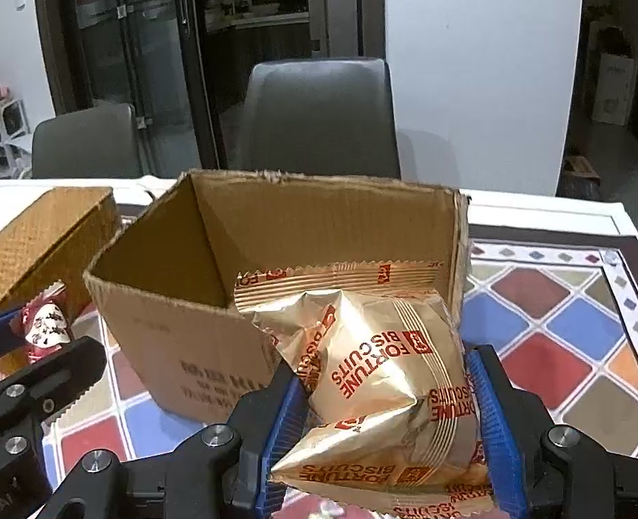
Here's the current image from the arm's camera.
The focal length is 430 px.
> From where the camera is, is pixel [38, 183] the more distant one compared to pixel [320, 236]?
yes
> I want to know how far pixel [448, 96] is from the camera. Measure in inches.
47.7
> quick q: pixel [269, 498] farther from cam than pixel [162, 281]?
no
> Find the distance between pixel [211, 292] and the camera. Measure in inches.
16.1
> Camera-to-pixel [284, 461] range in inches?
3.0
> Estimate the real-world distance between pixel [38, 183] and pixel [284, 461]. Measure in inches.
40.4
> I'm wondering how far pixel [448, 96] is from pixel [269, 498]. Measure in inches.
52.4
